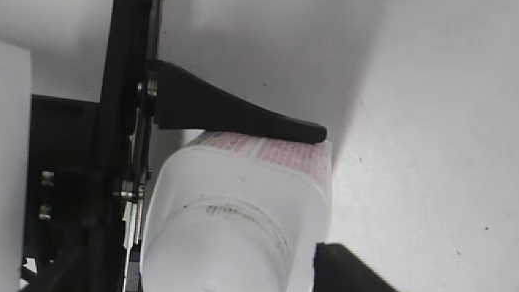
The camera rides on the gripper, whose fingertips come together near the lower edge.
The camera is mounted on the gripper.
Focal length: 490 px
Euclidean distance, fingertips → the plain white round plastic cap at x=213, y=275?
0.8 centimeters

Move the end effector until it points at the bottle at x=238, y=218 — how far in each direction, sideways and vertical?
right: 1.0 centimeters / up: 1.0 centimeters

What's the camera depth reading for the bottle at x=238, y=218?
13.0 centimeters

